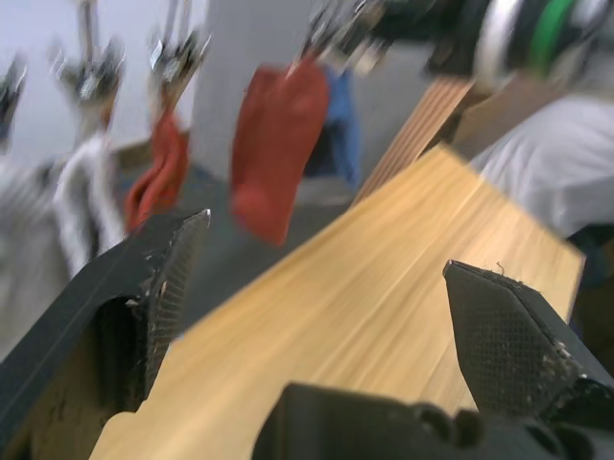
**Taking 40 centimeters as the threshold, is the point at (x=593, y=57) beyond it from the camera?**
No

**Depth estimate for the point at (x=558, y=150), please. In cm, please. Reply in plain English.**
In camera coordinates, the point at (x=558, y=150) has a depth of 82.0 centimeters.

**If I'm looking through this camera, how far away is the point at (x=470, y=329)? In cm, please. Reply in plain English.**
The point at (x=470, y=329) is at a depth of 9.4 centimeters.

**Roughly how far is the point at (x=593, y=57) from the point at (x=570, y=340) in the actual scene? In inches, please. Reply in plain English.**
Between the point at (x=593, y=57) and the point at (x=570, y=340), the distance is 7.3 inches.

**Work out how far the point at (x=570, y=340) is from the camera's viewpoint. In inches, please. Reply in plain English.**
In this image, the depth of the point at (x=570, y=340) is roughly 2.7 inches.

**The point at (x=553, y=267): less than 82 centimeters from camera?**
Yes

